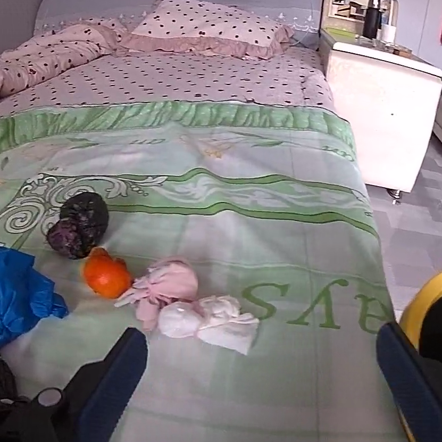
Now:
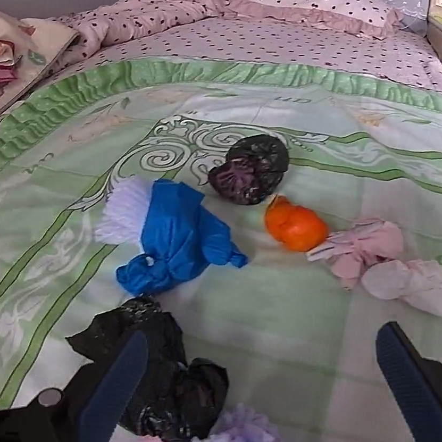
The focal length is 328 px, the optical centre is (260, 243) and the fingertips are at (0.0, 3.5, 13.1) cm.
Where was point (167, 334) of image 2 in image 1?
[0, 378]
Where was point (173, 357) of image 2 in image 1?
[3, 395]
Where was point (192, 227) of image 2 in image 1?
[17, 288]
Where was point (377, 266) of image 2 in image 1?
[167, 307]
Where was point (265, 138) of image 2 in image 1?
[84, 196]
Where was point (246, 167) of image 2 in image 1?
[70, 226]
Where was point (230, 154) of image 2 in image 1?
[61, 213]
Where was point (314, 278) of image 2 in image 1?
[121, 323]
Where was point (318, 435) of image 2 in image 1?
out of view
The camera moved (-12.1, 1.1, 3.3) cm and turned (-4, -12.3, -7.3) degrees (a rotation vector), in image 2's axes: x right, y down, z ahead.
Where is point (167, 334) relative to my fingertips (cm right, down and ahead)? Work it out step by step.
In image 1: (0, 378)
Lens distortion: too large to triangulate
Estimated depth ≈ 20.8 cm
Right of the camera ≈ -6.2 cm
Down from the camera ≈ 6.1 cm
Offset = (right, down, depth) - fingertips = (-6.2, 6.1, 20.8) - (0.0, 3.5, 13.1) = (-6.2, 2.6, 7.7) cm
If I closed now, would that point be between the fingertips? no
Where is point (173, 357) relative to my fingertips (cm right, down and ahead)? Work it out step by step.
In image 1: (3, 395)
Lens distortion: too large to triangulate
Estimated depth ≈ 19.8 cm
Right of the camera ≈ -5.7 cm
Down from the camera ≈ 7.4 cm
Offset = (right, down, depth) - fingertips = (-5.7, 7.4, 19.8) - (0.0, 3.5, 13.1) = (-5.7, 3.9, 6.7) cm
If I closed now, would that point be between the fingertips? no
